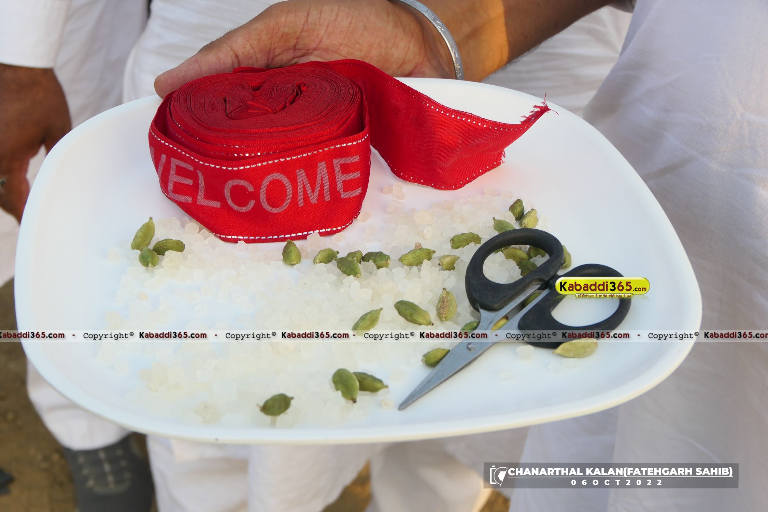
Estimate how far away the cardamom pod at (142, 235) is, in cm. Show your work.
Opposite edges: (151, 216), (134, 249)
Physical size ≈ 1.7 cm
Size in the image = √((151 − 134)² + (249 − 216)²) = 37 px
Focal length ≈ 1150 px
Distance from the camera = focal length × physical size / size in the image = 1150 × 1.7 / 37 = 52.8 cm
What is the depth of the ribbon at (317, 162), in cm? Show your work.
Opposite edges: (148, 140), (549, 110)
Physical size ≈ 20.0 cm
Size in the image = √((549 − 148)² + (140 − 110)²) = 402 px
Distance from the camera = focal length × physical size / size in the image = 1150 × 20.0 / 402 = 57.2 cm
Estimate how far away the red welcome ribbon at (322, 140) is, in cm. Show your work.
Opposite edges: (148, 145), (549, 110)
Physical size ≈ 20.0 cm
Size in the image = √((549 − 148)² + (145 − 110)²) = 403 px
Distance from the camera = focal length × physical size / size in the image = 1150 × 20.0 / 403 = 57.1 cm
